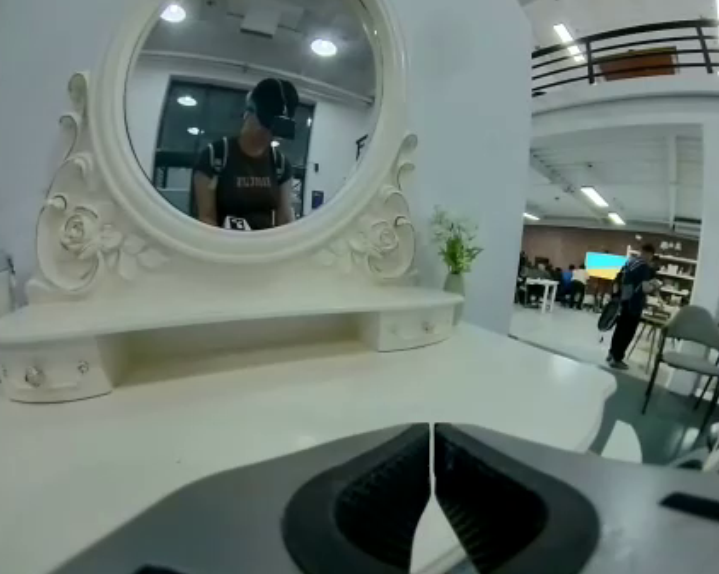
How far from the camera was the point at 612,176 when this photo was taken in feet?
7.884

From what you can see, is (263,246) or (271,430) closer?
(271,430)

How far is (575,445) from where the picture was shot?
0.561 feet

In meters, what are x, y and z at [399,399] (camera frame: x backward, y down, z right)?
(-0.291, 0.136, 0.044)

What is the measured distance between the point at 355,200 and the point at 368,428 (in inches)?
14.84

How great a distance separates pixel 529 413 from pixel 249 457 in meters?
0.297

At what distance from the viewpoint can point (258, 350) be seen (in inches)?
16.62

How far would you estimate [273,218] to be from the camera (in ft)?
1.424

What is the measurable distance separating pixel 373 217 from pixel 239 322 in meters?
0.302

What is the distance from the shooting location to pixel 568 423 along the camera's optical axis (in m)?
0.205

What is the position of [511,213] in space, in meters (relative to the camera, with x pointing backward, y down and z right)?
(-0.772, -0.267, 0.521)

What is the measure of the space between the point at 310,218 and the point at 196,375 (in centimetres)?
29.5

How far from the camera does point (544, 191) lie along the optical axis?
3.334 m

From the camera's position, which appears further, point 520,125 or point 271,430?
point 520,125

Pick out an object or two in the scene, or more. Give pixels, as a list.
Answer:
- oval mirror (251, 106)

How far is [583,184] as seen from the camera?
110.71 inches

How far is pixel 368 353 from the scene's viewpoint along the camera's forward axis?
1.392ft

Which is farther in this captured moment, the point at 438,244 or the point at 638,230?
the point at 638,230
